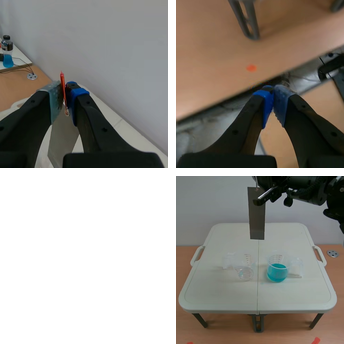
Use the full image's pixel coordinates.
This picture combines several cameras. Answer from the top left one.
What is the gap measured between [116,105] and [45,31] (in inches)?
25.00

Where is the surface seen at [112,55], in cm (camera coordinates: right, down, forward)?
(12.6, -12.6, 61.2)

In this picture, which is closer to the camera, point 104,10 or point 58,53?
point 104,10

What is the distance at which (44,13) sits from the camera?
2.687 feet

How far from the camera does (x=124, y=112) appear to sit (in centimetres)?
66.8

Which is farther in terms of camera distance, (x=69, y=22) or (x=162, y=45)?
(x=69, y=22)

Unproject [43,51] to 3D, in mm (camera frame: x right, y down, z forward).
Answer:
(-286, -231, 953)

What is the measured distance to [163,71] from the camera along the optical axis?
50.0 cm

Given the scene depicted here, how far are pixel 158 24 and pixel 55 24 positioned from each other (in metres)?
0.542

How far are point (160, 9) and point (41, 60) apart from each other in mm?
800

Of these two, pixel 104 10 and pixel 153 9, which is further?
pixel 104 10

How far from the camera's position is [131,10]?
19.67 inches

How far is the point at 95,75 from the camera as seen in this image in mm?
713

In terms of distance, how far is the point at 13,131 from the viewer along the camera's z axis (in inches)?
2.45

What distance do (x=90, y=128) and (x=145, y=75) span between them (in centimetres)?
53.7

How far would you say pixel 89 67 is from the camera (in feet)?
2.367

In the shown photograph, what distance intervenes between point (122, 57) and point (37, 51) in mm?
677

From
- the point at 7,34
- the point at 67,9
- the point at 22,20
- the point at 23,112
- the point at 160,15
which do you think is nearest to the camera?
the point at 23,112

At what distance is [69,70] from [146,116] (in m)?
0.478

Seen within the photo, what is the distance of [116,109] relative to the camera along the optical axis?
0.698 meters

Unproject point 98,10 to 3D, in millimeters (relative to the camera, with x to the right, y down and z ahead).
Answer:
(63, -316, 582)

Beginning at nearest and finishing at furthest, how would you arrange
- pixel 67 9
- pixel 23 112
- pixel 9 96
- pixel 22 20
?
pixel 23 112
pixel 67 9
pixel 9 96
pixel 22 20

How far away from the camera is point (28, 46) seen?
107.4cm
